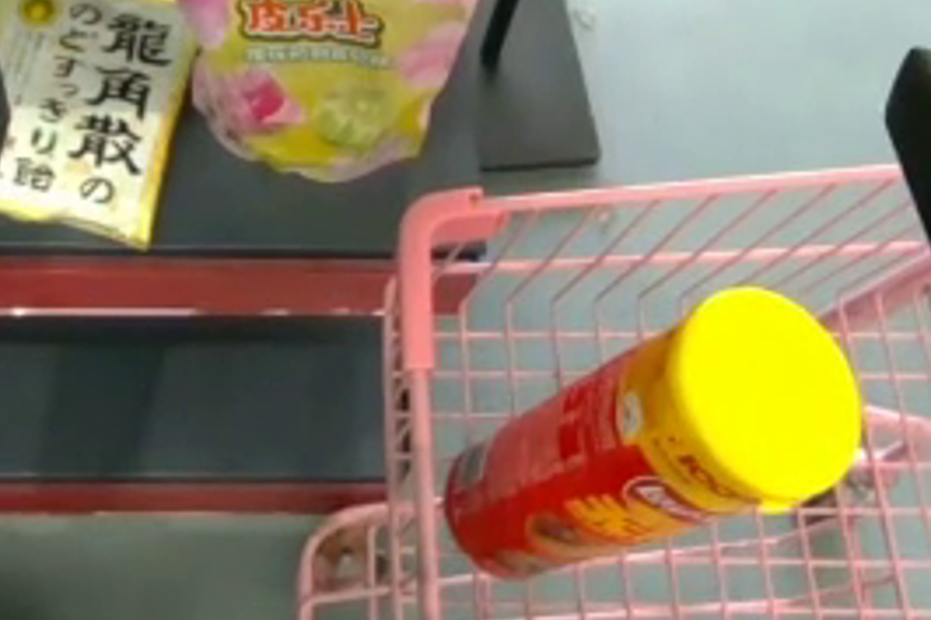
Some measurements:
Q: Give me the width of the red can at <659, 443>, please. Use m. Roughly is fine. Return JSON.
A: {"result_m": 0.06}
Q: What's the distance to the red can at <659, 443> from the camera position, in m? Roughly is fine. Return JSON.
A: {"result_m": 0.38}
